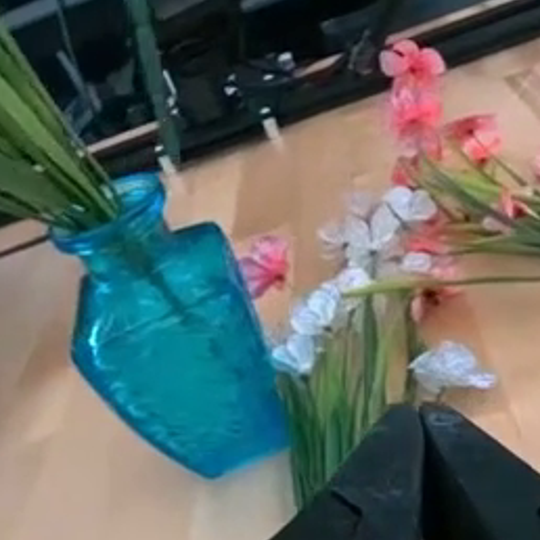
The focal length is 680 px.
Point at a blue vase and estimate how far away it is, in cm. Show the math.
Location: (170, 354)
Endpoints: (76, 363), (248, 297)
Apparent size = sqrt((248 - 76)**2 + (363 - 297)**2) = 184 px
True size ~ 6.9 cm
Depth = focal length * true size / apparent size = 680 * 6.9 / 184 = 25.5 cm
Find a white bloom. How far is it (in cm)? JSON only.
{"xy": [444, 369], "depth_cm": 29.5}
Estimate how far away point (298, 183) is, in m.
0.534
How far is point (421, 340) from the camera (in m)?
0.331
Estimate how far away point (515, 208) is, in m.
0.360
